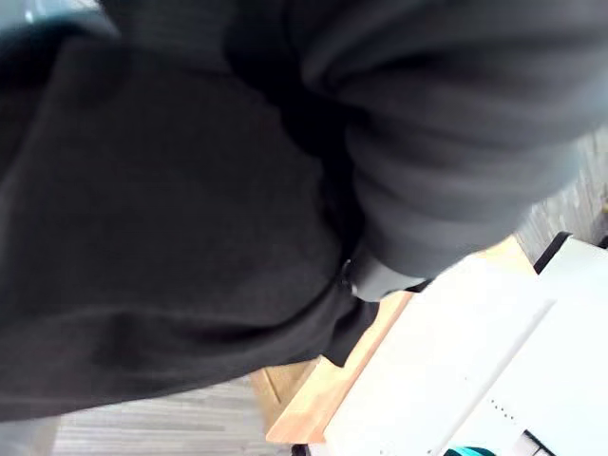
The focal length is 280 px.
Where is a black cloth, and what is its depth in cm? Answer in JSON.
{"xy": [172, 254], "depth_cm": 6.9}
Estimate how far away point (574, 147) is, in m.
0.047
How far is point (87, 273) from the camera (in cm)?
6.6
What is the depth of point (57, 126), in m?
0.062
